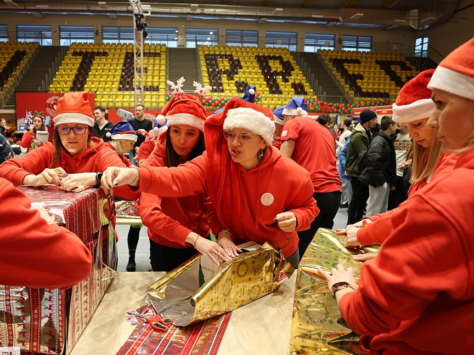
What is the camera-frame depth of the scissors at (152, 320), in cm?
154.2
